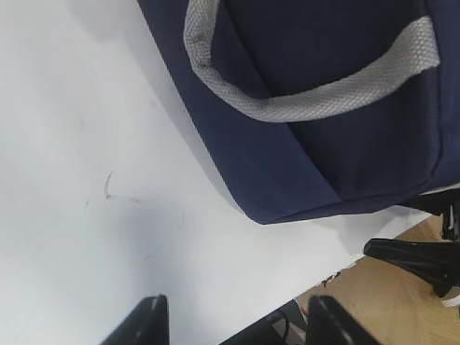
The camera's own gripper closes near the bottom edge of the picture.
What's the forward offset of the bag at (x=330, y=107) from the fingertips along the tool axis? Round it.
=> 13 cm
Would you say the grey handle is less than 23 cm from the gripper's fingertips? (Y/N)
=> Y
gripper to the bag: go left or go right?
=> Right
For the bag, give the up-or-down offset from the gripper's boresight in the wrist image. Round it.
=> Up: 4 cm
